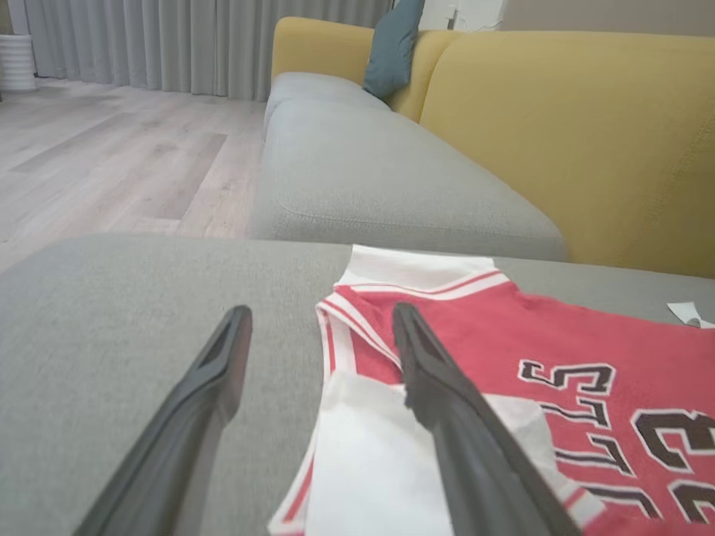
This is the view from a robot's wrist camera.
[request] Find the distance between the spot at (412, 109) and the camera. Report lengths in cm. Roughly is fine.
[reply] Around 163 cm
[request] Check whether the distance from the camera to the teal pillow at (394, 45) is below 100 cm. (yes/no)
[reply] No
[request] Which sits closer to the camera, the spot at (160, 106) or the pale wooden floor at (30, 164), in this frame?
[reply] The pale wooden floor at (30, 164)
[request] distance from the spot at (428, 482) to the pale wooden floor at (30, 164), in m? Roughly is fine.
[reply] Around 1.86 m
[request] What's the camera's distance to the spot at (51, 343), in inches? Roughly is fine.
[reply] Around 9 in
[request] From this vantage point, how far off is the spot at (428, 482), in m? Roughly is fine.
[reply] Around 0.18 m
